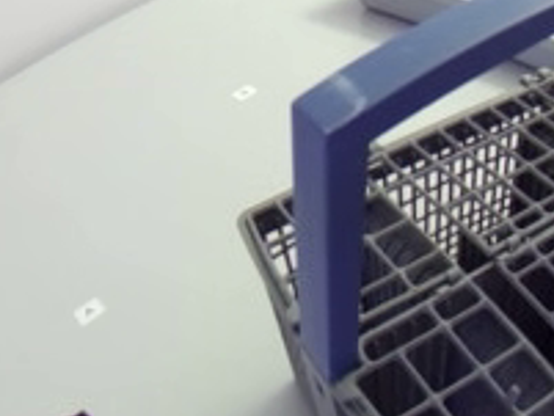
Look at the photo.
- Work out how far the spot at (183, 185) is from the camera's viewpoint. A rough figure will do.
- About 447 mm
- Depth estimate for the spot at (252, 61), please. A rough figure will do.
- About 556 mm
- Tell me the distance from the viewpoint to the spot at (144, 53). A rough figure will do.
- About 606 mm
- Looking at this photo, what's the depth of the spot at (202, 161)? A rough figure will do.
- About 463 mm
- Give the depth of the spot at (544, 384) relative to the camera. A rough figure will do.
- About 169 mm
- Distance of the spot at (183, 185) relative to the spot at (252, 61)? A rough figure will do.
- About 165 mm
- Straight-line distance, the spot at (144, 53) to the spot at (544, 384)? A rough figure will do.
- About 528 mm
